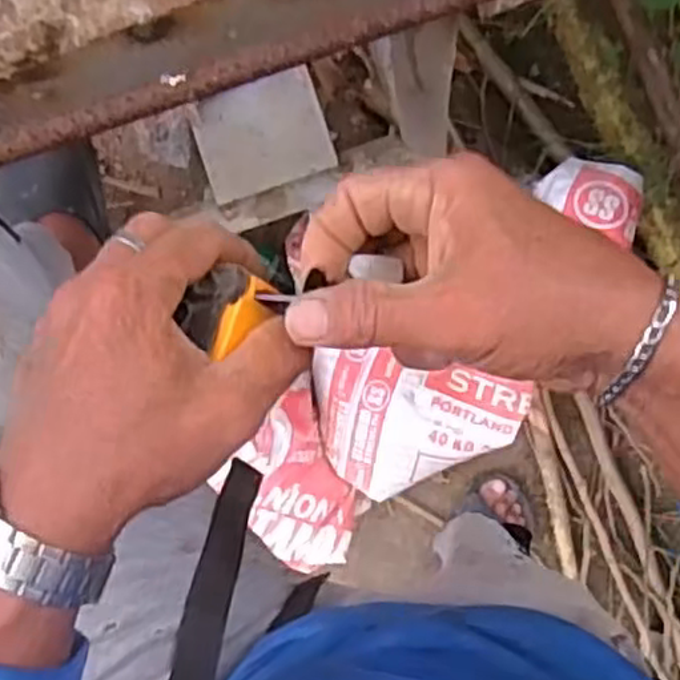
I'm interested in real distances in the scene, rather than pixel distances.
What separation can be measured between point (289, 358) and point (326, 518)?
0.93 meters

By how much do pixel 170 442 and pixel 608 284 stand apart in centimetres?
15.8

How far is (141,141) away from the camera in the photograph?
137.0cm

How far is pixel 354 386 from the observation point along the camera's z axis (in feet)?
3.83

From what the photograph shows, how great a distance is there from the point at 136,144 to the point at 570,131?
2.170ft

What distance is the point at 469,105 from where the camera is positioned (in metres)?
1.30

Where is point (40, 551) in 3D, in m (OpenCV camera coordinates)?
(-0.099, 0.070, 0.292)

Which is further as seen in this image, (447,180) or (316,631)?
(316,631)

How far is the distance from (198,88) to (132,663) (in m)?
0.29

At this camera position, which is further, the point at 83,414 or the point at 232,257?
the point at 232,257

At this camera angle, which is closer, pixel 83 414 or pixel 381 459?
pixel 83 414

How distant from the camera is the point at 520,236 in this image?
0.989ft

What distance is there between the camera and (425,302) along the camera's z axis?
30.3 centimetres

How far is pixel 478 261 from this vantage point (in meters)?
0.30

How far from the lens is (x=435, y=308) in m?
0.30

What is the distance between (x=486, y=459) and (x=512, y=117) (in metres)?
0.51

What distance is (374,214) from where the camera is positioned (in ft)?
1.11

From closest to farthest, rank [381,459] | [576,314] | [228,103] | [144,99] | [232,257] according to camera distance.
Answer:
1. [576,314]
2. [232,257]
3. [144,99]
4. [228,103]
5. [381,459]

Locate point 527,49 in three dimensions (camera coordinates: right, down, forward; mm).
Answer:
(277, -428, 1292)

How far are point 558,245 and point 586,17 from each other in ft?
3.21

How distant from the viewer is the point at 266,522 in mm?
1187

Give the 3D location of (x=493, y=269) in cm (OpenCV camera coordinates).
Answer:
(5.2, -2.4, 29.6)

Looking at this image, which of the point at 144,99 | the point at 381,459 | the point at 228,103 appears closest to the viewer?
the point at 144,99
